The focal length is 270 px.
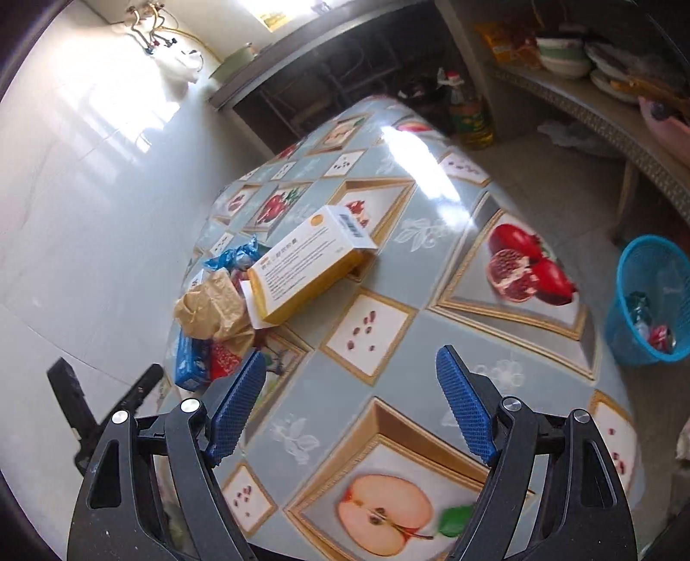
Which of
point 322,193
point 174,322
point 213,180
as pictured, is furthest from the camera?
point 213,180

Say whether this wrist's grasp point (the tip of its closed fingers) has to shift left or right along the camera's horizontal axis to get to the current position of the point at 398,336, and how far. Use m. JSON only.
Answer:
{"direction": "right", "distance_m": 0.033}

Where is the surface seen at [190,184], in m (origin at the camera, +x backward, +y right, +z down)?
(-0.686, -0.513, -0.316)

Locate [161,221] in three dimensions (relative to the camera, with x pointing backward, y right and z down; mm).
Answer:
(-552, -505, -165)

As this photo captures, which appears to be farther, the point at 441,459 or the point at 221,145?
the point at 221,145

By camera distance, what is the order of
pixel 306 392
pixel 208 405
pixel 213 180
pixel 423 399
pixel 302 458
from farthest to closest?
1. pixel 213 180
2. pixel 306 392
3. pixel 302 458
4. pixel 423 399
5. pixel 208 405

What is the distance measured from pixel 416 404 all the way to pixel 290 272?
164 millimetres

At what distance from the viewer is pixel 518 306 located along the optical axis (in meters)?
0.154

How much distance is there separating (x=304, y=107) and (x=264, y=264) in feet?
4.811

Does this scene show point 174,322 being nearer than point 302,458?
No

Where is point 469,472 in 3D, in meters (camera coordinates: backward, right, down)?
(-0.120, 0.072, 0.115)

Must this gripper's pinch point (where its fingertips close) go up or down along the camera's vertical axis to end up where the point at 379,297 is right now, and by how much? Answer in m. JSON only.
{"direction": "up", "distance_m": 0.025}

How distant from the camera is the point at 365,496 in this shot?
14.4 cm

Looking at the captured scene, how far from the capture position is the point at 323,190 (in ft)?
1.223

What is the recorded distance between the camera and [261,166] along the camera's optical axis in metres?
0.636

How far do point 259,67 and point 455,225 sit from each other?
108.8 centimetres

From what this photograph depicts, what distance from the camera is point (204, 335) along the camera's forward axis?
277 mm

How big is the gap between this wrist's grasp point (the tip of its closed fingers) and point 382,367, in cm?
7.1

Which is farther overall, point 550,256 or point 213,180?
point 213,180

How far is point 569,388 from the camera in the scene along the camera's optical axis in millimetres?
112

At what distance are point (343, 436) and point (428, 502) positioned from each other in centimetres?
8.2

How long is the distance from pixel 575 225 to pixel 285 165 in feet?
2.629

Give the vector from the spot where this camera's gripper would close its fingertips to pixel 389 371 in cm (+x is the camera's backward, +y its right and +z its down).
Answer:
(-5.7, 2.6, 2.8)

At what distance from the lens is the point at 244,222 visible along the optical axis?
19.21 inches

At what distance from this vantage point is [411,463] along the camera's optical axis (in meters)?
0.143

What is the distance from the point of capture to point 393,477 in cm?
14.3

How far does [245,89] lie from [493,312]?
3.984 ft
